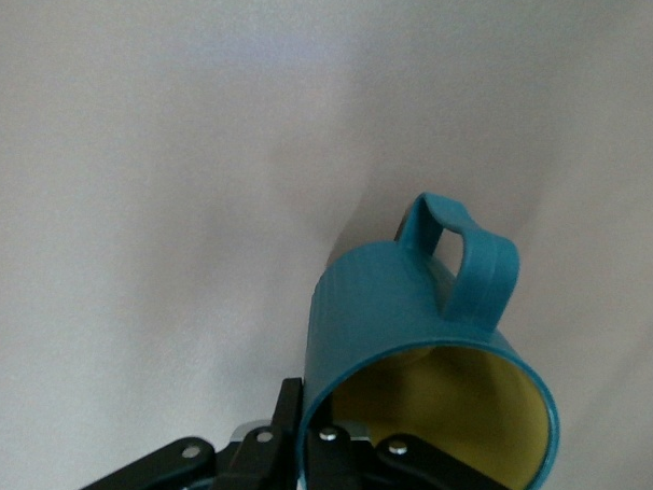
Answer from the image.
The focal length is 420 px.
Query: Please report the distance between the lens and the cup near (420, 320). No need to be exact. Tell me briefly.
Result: The distance from the camera to the cup near (420, 320) is 12 cm.
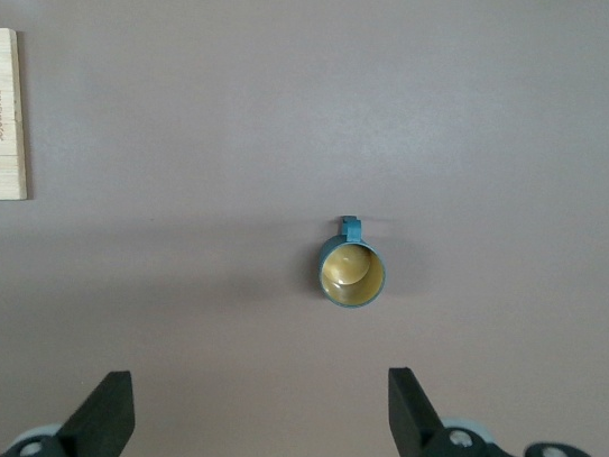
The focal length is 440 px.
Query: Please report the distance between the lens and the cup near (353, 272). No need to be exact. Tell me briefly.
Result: The distance from the camera to the cup near (353, 272) is 63 cm.
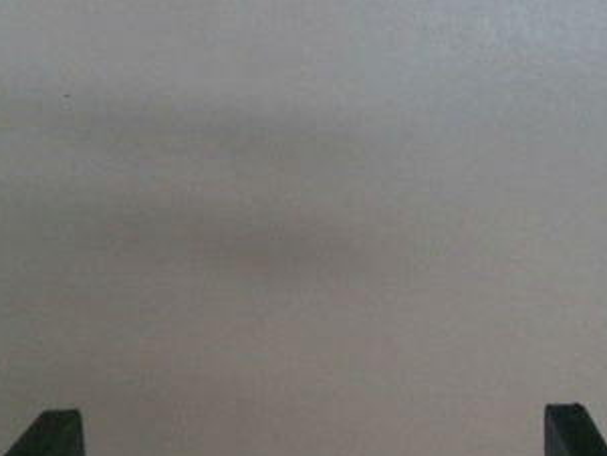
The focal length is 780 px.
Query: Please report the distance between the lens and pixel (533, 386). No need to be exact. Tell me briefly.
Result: The distance from the camera to pixel (533, 386) is 62 cm.
